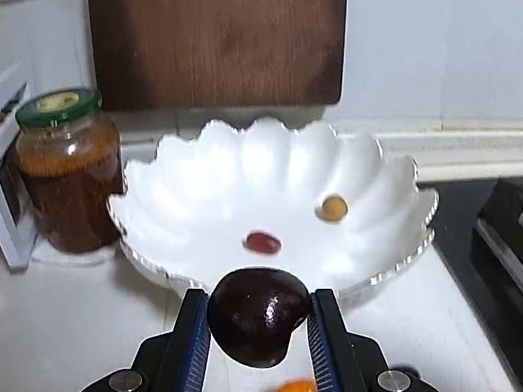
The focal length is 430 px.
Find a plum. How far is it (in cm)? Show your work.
Pixel: (260, 325)
Edges: (228, 356), (281, 270)
Apparent span = √((281 − 228)² + (356 − 270)²) = 101 px
Actual span ≈ 2.8 cm
Distance = focal length × actual span ÷ apparent span = 430 × 2.8 ÷ 101 = 11.9 cm
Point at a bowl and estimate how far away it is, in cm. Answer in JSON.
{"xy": [396, 199], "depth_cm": 40.7}
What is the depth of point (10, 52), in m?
0.432
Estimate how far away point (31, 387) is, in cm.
26.6
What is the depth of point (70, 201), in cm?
36.1
